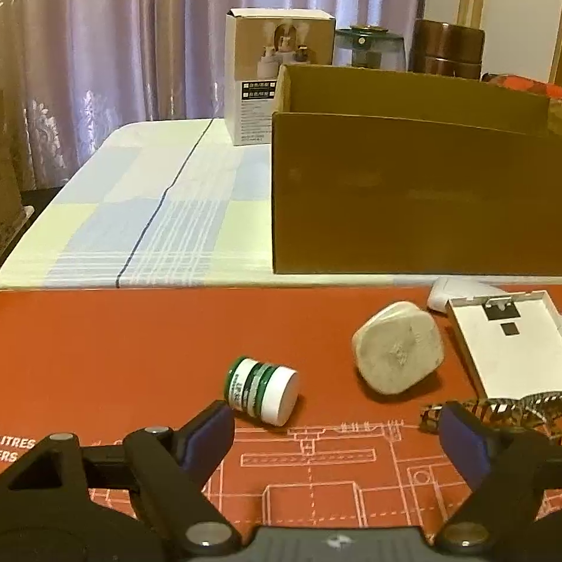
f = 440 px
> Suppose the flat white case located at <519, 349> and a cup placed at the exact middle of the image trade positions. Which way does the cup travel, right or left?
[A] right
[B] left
[A] right
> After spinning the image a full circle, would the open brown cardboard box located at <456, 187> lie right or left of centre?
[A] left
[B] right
[B] right
